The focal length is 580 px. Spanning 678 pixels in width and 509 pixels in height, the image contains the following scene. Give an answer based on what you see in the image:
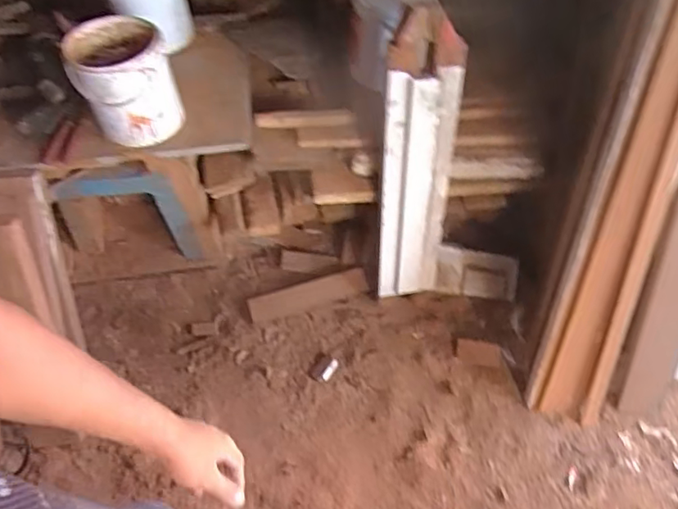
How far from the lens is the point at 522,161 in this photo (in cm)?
139.7

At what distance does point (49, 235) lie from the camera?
1.232 meters

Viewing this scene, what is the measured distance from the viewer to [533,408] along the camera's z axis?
4.737 ft

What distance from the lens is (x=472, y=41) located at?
1.339 meters

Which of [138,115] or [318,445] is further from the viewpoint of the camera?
[318,445]

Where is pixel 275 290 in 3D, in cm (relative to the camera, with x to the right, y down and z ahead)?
(-17.8, 10.1, 164.5)

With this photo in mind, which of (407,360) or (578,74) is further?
(407,360)

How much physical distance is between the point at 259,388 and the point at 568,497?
2.604 ft

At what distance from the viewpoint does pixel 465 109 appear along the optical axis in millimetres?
1375

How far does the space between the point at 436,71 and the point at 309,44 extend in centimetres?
41.3

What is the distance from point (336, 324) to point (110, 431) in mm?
1054

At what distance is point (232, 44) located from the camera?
1.429m

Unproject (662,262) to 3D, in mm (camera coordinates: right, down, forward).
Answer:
(739, 19, 1306)

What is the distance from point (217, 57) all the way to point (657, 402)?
1397 mm

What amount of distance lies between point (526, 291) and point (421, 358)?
0.346 metres

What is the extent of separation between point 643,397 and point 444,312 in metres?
0.550

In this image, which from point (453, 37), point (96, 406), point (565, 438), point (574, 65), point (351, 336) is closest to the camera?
point (96, 406)

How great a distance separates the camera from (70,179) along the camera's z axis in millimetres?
1325

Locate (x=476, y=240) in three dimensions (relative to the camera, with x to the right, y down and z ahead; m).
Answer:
(0.415, -0.042, 1.734)

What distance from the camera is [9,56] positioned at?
1.423 metres

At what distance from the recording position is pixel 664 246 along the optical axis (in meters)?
1.252

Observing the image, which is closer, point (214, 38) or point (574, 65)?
point (574, 65)

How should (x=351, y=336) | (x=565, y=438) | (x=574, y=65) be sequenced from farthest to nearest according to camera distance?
(x=351, y=336)
(x=565, y=438)
(x=574, y=65)
